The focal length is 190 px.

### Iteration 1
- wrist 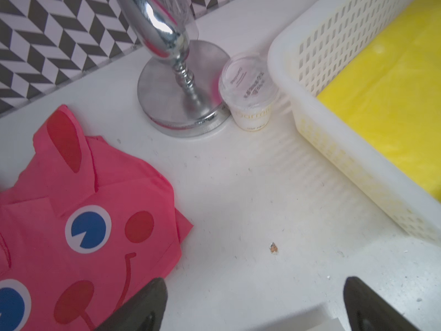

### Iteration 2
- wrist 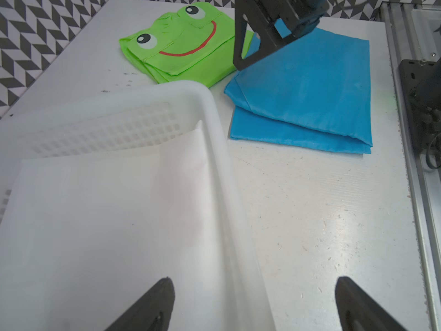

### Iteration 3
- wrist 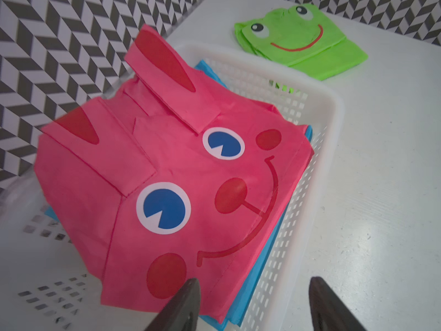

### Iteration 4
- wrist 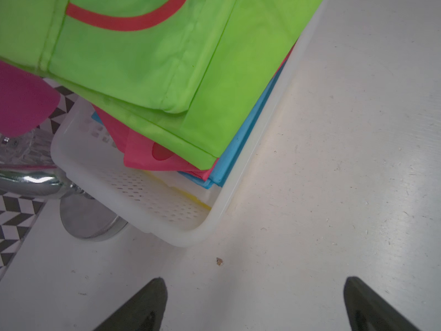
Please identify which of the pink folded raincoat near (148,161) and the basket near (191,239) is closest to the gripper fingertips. The basket.
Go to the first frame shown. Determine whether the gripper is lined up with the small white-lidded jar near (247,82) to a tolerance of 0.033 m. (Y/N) N.
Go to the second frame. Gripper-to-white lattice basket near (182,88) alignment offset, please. Left 0.07 m, up 0.07 m.
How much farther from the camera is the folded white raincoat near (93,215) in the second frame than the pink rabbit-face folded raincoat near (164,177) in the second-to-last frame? 0.06 m.
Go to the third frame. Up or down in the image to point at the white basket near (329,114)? Up.
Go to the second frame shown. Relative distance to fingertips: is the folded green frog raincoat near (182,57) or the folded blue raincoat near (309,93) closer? The folded blue raincoat.
